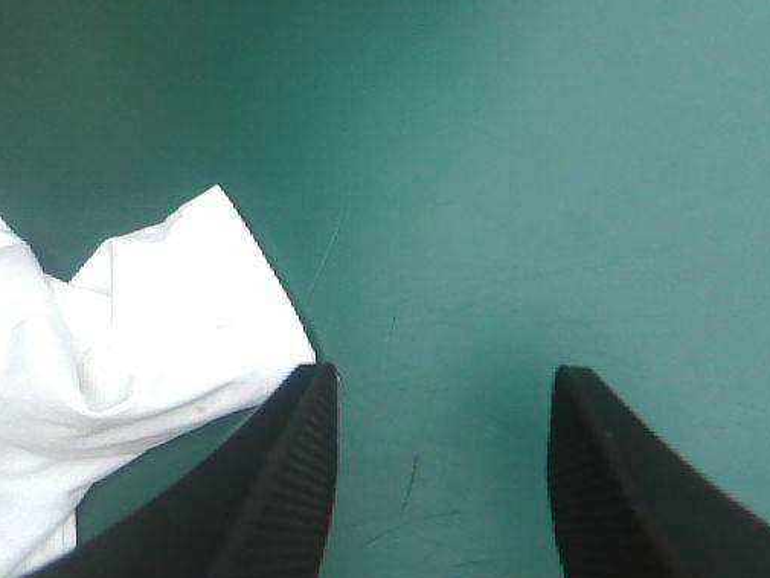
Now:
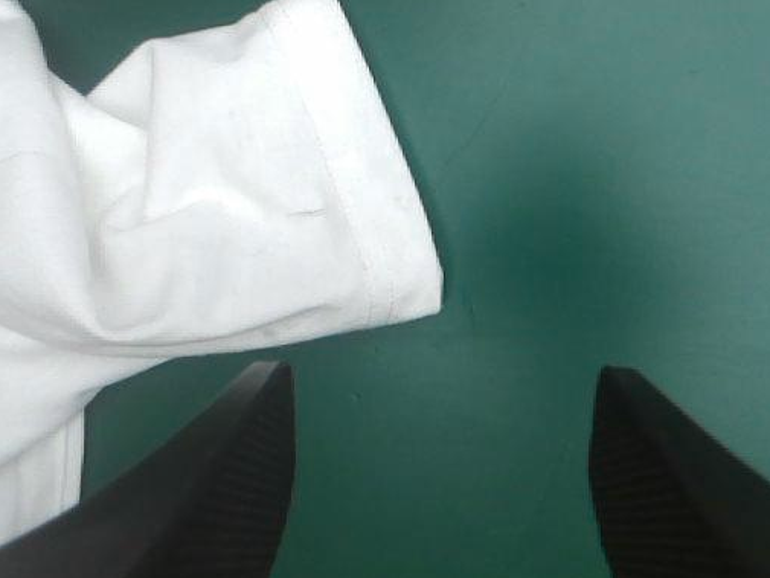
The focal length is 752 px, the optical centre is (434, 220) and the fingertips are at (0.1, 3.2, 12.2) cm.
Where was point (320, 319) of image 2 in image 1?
[234, 393]
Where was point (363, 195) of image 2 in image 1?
[254, 311]
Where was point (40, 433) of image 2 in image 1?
[45, 530]
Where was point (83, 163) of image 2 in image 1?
[69, 322]
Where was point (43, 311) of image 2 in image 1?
[50, 411]
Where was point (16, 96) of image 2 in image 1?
[22, 287]
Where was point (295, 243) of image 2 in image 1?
[211, 345]
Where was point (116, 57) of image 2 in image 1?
[86, 254]
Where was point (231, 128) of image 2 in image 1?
[165, 285]
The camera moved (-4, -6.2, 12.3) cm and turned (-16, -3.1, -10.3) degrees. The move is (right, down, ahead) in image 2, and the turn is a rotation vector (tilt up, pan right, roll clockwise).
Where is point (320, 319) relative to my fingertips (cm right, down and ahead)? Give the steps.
In image 1: (234, 393)
Lens distortion: small
Without the rotation = (234, 393) rotated by (16, 3.1, 10.3) degrees = (272, 147)
Disparity in y = 147 - 319 = -172 px
Pixels from centre = 147 - 220 = -73 px
Depth = (focal length × move down - pixels from centre × move ahead) / disparity = (752 × (-6.2) - (-73) × 12.3) / (-172) = (-4662.4 - (-897.9)) / (-172) = -3764.5 / (-172) = 21.9 cm
Right of the camera = (x - centre x) × depth / focal length = (320 - 434) × 21.9 / 752 = -3.3 cm
Down from the camera = (y - centre y) × depth / focal length = (319 - 220) × 21.9 / 752 = 2.9 cm
Offset = (right, down, depth) - fingertips = (-3.3, 2.9, 21.9) - (0.1, 3.2, 12.2) = (-3.4, -0.3, 9.7) cm
Would the fingertips close on that exact spot? no
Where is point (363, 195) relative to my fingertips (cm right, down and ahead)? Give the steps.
In image 1: (254, 311)
Lens distortion: small
Without the rotation = (254, 311) rotated by (16, 3.1, 10.3) degrees = (300, 71)
Disparity in y = 71 - 195 = -124 px
Pixels from centre = 71 - 220 = -149 px
Depth = (focal length × move down - pixels from centre × move ahead) / disparity = (752 × (-6.2) - (-149) × 12.3) / (-124) = (-4662.4 - (-1832.7)) / (-124) = -2829.7 / (-124) = 22.8 cm
Right of the camera = (x - centre x) × depth / focal length = (363 - 434) × 22.8 / 752 = -2.2 cm
Down from the camera = (y - centre y) × depth / focal length = (195 - 220) × 22.8 / 752 = -0.8 cm
Offset = (right, down, depth) - fingertips = (-2.2, -0.8, 22.8) - (0.1, 3.2, 12.2) = (-2.3, -4.0, 10.6) cm
Would the fingertips close on that exact spot? no
